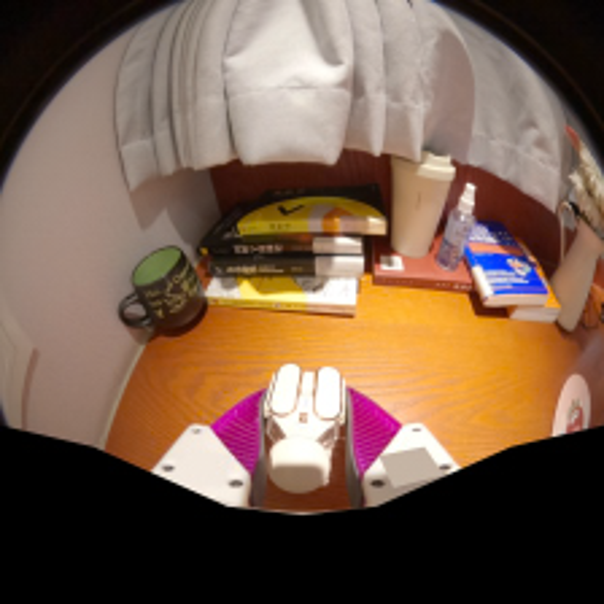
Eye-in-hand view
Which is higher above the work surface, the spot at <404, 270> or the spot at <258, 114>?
The spot at <258, 114>
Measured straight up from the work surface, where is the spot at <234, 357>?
0.0 in
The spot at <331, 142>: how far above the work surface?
8.1 in
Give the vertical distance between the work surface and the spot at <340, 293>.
1.1 in
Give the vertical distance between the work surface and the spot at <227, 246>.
2.7 in
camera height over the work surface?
9.2 in
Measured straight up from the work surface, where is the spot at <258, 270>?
1.6 in
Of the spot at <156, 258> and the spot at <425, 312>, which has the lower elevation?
The spot at <425, 312>
